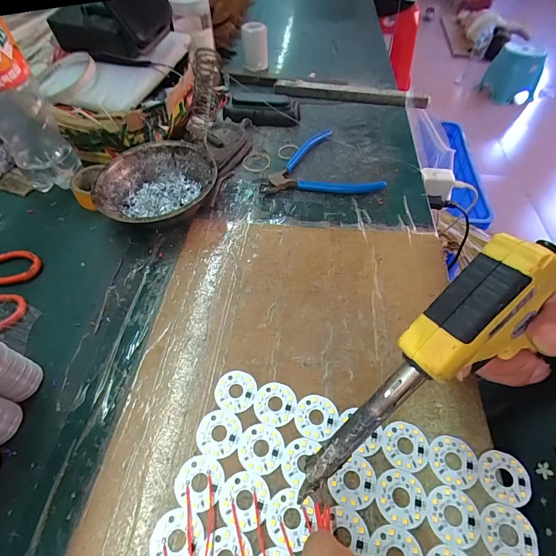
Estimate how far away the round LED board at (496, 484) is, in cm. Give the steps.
Edge pixels: (504, 453), (504, 504)
Real size across the view ≈ 3.3 cm
Size in pixels = 504 - 453 = 51 px
Focal length ≈ 340 px
Depth = focal length · real size / size in pixels = 340 · 3.3 / 51 = 22.0 cm
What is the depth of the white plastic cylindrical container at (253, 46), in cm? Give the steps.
Edge pixels: (252, 21), (256, 71)
Real size across the view ≈ 8.7 cm
Size in pixels = √((256 - 252)² + (71 - 21)²) = 50 px
Depth = focal length · real size / size in pixels = 340 · 8.7 / 50 = 59.2 cm
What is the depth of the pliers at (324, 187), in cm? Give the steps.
Edge pixels: (262, 183), (387, 186)
Real size across the view ≈ 15.7 cm
Size in pixels = √((387 - 262)² + (186 - 183)²) = 125 px
Depth = focal length · real size / size in pixels = 340 · 15.7 / 125 = 42.7 cm
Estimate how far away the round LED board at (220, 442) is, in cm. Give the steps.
Edge pixels: (218, 409), (218, 460)
Real size across the view ≈ 3.4 cm
Size in pixels = 460 - 409 = 51 px
Depth = focal length · real size / size in pixels = 340 · 3.4 / 51 = 22.7 cm
